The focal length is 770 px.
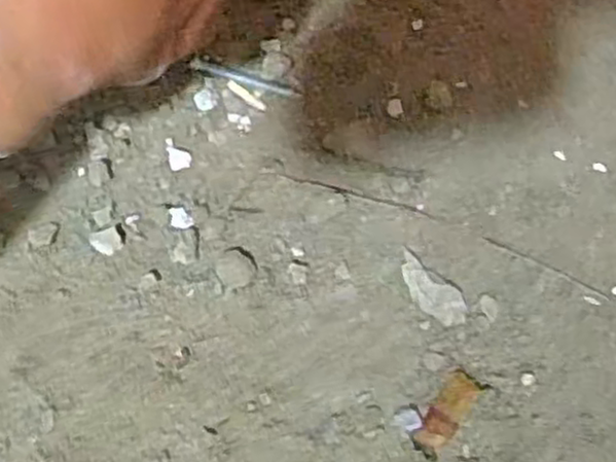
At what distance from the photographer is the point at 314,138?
0.309 m

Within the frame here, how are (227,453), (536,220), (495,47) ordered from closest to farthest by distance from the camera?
(227,453) → (536,220) → (495,47)

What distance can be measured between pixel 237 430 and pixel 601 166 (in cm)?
17.2

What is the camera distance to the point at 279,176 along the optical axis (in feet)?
0.996

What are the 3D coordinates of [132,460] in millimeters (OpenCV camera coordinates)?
(-57, 74, 253)

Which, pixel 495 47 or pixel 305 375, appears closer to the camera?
pixel 305 375

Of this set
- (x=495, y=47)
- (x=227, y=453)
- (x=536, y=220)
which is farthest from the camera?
(x=495, y=47)

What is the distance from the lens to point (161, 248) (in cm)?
28.8

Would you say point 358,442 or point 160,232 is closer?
point 358,442

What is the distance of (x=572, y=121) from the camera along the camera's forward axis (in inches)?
12.24

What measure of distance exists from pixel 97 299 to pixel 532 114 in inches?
7.33

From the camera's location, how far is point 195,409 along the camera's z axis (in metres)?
0.260

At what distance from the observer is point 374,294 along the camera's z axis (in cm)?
27.7

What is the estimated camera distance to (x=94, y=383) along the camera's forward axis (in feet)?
0.872

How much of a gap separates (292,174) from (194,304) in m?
0.065

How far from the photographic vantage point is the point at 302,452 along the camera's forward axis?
9.93 inches

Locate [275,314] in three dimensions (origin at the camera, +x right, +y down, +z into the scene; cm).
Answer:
(-1.2, 3.0, 27.5)

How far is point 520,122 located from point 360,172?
0.070 metres

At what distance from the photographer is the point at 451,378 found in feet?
0.857

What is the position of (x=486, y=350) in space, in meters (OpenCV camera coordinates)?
(0.062, 0.041, 0.266)

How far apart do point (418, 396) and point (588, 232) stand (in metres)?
0.092

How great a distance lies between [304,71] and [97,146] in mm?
92

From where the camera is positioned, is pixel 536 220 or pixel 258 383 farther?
pixel 536 220
